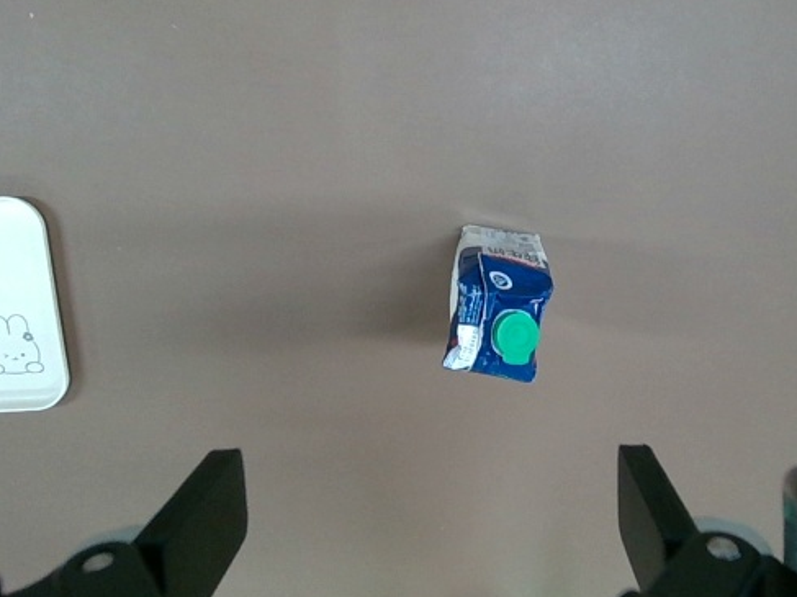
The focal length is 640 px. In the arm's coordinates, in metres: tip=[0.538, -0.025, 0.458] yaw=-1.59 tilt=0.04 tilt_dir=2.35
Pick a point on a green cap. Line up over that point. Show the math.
Green cap: pixel (514, 331)
Spot straight below the gripper: (472, 218)
Gap right in the image ≈ 0.033 m
Gap up in the image ≈ -0.049 m
Image right, in the arm's axes = (cos(yaw), sin(yaw)) = (cos(-1.59), sin(-1.59)) = (-0.019, -1.000)
Image up, in the arm's axes = (-sin(yaw), cos(yaw)) = (1.000, -0.019)
Move = gap right × image right + gap up × image up = 0.033 × (-0.019, -1.000) + (-0.049) × (1.000, -0.019) = (-0.050, -0.032) m
Target = tip + move = (0.538, -0.025) + (-0.050, -0.032) = (0.488, -0.057) m
Length of the move = √((-0.050)² + (-0.032)²) = 0.059 m
Lined up before the move (within 0.02 m)? 0.059 ≥ 0.02, so no
